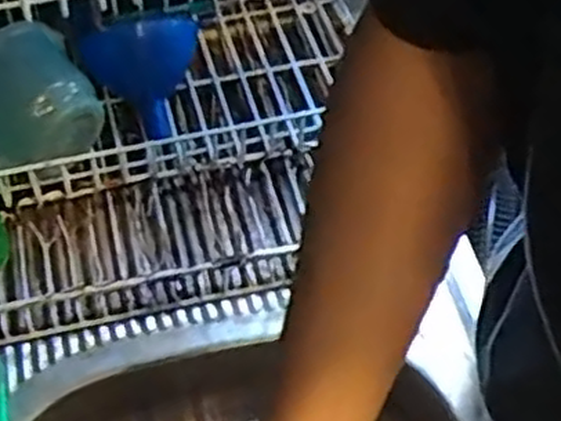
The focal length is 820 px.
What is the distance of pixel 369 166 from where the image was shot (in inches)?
15.05

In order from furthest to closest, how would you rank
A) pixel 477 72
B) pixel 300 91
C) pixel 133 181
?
pixel 300 91 > pixel 133 181 > pixel 477 72

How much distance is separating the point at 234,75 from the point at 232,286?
220 millimetres

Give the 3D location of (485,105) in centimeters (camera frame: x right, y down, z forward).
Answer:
(9.3, -4.8, 38.4)

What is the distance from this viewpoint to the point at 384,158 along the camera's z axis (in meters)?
0.38

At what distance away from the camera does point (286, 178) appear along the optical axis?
737 millimetres

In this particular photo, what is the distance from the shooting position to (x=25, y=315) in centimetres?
64.0

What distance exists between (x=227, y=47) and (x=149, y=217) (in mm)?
215

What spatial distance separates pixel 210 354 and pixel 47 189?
20.0 cm

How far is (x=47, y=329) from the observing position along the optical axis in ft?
2.11

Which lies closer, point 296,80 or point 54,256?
point 54,256

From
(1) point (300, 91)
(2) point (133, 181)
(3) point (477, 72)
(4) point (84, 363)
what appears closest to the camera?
(3) point (477, 72)

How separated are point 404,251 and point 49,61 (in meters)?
0.39

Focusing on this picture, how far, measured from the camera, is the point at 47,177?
0.69m

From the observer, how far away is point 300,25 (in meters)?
0.83

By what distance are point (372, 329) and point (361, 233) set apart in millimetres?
46

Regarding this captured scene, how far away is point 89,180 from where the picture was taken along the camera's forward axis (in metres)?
0.70

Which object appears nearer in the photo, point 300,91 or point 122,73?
point 122,73

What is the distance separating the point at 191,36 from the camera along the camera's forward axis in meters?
0.72

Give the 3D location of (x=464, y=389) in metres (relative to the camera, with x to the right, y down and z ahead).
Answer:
(0.142, 0.139, 0.646)

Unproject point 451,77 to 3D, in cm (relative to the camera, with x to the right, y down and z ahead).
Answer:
(7.6, -5.9, 37.5)

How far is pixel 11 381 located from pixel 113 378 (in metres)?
0.08

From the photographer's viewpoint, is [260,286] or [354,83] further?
[260,286]
